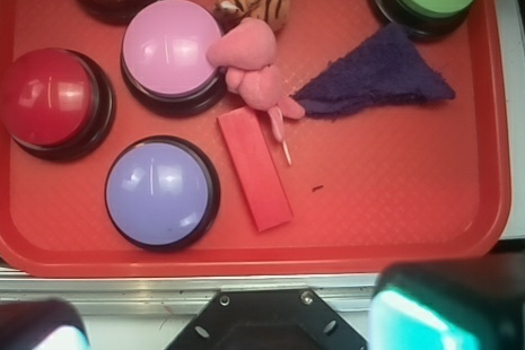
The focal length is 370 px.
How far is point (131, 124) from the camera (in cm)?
28.5
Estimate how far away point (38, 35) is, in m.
0.288
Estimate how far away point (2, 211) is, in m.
0.273
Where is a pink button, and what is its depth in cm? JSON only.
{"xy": [172, 51], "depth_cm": 25.5}
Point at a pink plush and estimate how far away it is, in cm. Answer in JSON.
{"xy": [254, 71], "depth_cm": 25.2}
